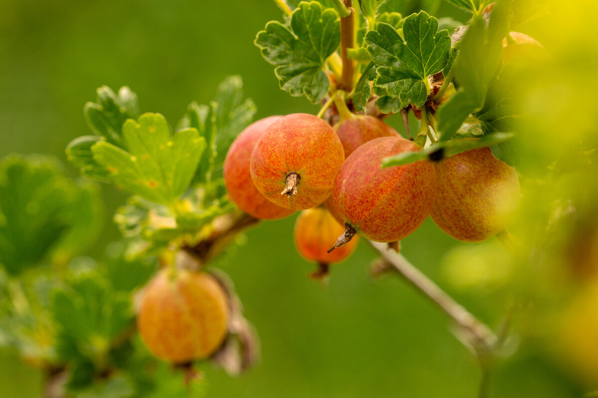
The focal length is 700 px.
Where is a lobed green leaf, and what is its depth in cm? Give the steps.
Position in the image: (152, 158)
Endpoints: (93, 157), (198, 160)
Size in pixels = sqrt((198 - 93)**2 + (160 - 157)**2) = 105 px
Physical size ~ 2.3 cm
Distance from the camera = focal length * physical size / size in pixels = 700 * 2.3 / 105 = 15.3 cm
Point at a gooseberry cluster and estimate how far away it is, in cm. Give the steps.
Position in the image: (363, 183)
Endpoints: (224, 166), (516, 202)
Size in pixels = sqrt((516 - 224)**2 + (202 - 166)**2) = 294 px
Physical size ~ 5.3 cm
Distance from the camera = focal length * physical size / size in pixels = 700 * 5.3 / 294 = 12.6 cm
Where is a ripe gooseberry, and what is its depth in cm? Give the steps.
Position in the image: (355, 137)
Endpoints: (332, 216), (362, 114)
Size in pixels = sqrt((362 - 332)**2 + (216 - 114)**2) = 106 px
Physical size ~ 2.1 cm
Distance from the camera = focal length * physical size / size in pixels = 700 * 2.1 / 106 = 13.9 cm
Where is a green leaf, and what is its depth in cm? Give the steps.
Position in the image: (446, 149)
Endpoints: (382, 163), (514, 135)
Size in pixels = sqrt((514 - 382)**2 + (163 - 135)**2) = 135 px
Physical size ~ 2.1 cm
Distance from the camera = focal length * physical size / size in pixels = 700 * 2.1 / 135 = 10.9 cm
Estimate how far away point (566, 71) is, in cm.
9.2
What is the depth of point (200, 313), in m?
0.18
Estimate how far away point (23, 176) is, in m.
0.23
